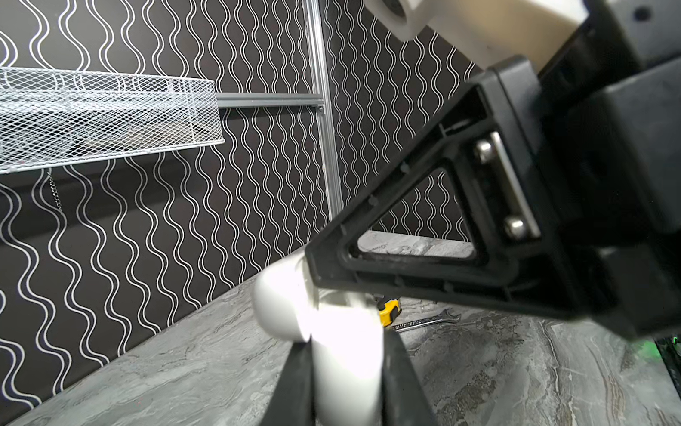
relative depth point 242,268 wrt point 316,282 (inches): 25.4
deeper of point 516,396 and point 467,214: point 516,396
point 192,193-point 61,319 closer to camera: point 61,319
distance from camera to point 168,177 (inches): 23.6
straight-line distance point 316,282 to point 168,177 (inches): 23.9
dist point 242,268 to point 467,214 (inches): 28.1
